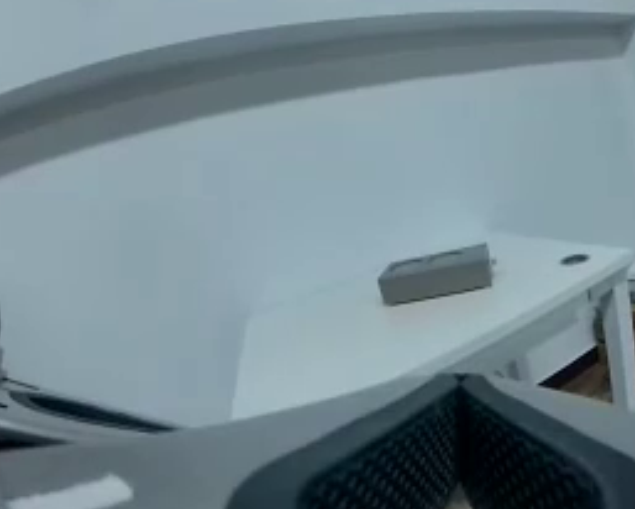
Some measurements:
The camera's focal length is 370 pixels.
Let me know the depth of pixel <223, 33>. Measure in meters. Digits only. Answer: 0.873
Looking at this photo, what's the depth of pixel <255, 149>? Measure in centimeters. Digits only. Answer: 107.2
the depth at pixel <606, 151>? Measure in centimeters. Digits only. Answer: 117.4
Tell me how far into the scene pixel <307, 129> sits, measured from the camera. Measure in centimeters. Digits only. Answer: 107.5
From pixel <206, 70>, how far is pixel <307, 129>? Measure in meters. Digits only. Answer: 0.334
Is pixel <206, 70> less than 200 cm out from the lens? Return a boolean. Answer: True
